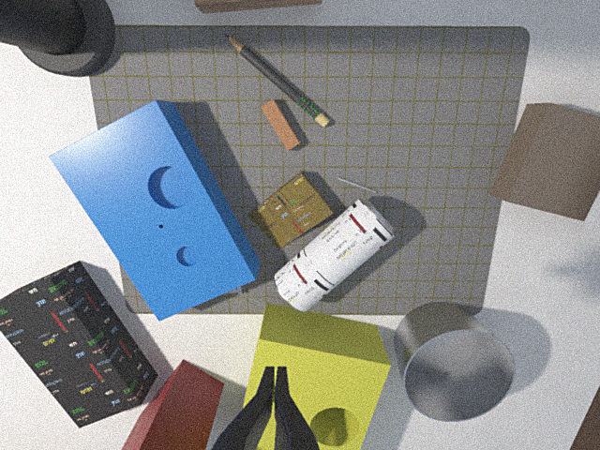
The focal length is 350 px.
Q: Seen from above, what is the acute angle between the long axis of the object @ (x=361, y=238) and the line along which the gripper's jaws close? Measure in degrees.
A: 44
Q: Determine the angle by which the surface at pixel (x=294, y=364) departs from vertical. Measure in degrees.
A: 90
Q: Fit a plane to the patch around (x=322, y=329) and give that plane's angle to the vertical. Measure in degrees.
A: 0
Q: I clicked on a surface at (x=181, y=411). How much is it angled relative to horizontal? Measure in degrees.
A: 90
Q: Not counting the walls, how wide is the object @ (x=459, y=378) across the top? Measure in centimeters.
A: 11.4
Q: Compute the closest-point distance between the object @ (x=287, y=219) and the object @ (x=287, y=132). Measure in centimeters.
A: 2.6
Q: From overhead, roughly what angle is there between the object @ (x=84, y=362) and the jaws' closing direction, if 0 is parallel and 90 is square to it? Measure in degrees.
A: 65
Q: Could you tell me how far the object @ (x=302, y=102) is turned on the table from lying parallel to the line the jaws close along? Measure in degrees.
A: 40
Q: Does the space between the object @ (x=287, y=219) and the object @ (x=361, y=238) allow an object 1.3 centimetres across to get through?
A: No.
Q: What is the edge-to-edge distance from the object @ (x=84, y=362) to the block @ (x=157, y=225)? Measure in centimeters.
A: 7.1
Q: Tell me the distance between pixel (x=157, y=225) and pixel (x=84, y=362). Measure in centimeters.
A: 18.7
